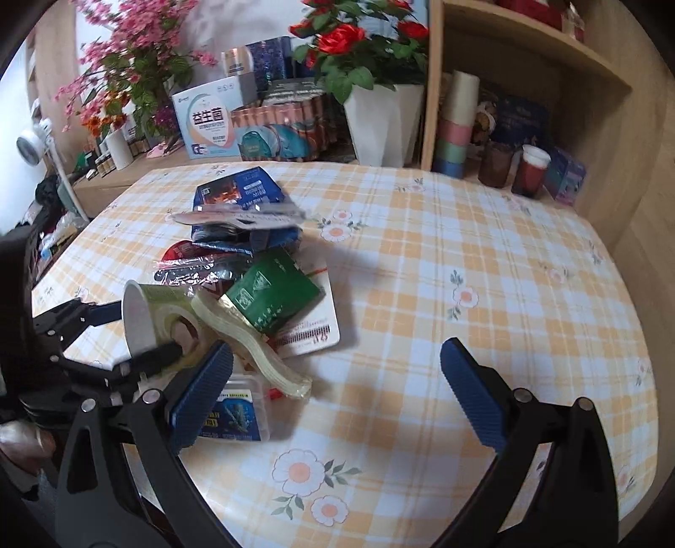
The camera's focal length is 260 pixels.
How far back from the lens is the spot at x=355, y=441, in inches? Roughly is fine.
The camera is 7in from the spot at x=355, y=441.
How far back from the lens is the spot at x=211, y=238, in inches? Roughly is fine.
The camera is 10in from the spot at x=211, y=238.
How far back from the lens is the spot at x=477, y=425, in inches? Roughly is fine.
The camera is 3in from the spot at x=477, y=425.
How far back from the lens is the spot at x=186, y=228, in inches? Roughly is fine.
The camera is 14in from the spot at x=186, y=228.
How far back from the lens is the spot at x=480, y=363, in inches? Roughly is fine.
The camera is 8in from the spot at x=480, y=363.
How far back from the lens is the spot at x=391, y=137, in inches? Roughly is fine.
The camera is 18in from the spot at x=391, y=137.
